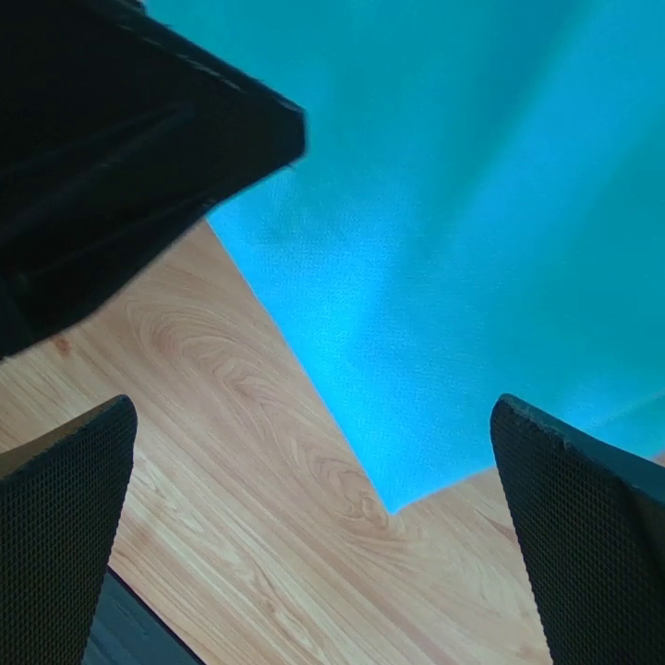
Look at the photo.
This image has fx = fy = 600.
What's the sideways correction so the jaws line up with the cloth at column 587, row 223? Looks like 3.3 in right.
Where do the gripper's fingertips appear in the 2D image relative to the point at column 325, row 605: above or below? In the 2D image, the gripper's fingertips are above the point at column 325, row 605.
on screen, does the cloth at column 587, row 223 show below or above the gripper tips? The cloth at column 587, row 223 appears above the gripper tips in the 2D image.
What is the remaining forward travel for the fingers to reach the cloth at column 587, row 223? 2.4 in.
